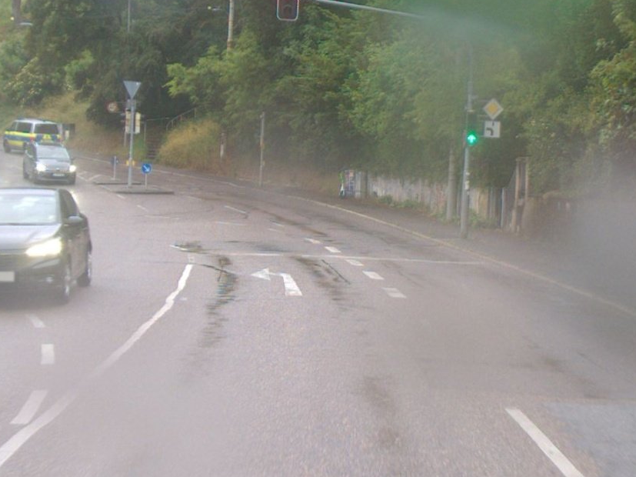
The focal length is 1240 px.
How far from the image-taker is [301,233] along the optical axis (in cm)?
3613

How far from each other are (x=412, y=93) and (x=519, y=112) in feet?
30.1

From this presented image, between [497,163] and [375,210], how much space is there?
409 inches

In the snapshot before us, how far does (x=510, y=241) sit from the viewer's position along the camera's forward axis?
33.4 metres

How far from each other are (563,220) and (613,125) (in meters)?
4.53

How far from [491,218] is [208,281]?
17.2m

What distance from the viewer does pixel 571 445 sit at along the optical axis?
8.23 meters

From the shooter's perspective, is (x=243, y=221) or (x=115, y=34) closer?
(x=243, y=221)

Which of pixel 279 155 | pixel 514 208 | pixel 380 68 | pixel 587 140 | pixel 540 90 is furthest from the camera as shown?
pixel 279 155

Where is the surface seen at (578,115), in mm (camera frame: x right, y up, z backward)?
(6377, 2856, -30049)

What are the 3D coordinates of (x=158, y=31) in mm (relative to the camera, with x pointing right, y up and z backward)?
(-9561, 11857, -74431)

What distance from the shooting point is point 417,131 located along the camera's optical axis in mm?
43671

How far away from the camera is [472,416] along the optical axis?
30.0 feet

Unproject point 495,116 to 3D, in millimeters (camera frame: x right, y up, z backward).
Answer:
(4678, 3048, -32432)

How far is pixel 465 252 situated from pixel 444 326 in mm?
14761

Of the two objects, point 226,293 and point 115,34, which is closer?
point 226,293

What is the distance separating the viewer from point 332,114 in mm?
49532

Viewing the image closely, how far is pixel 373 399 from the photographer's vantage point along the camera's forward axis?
9.79m

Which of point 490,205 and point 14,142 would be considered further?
point 14,142

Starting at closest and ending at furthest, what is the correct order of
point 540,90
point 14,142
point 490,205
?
point 540,90, point 490,205, point 14,142

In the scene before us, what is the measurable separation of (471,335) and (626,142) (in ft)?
39.1

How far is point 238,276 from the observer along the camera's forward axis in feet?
73.5

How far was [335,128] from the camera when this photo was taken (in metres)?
50.3
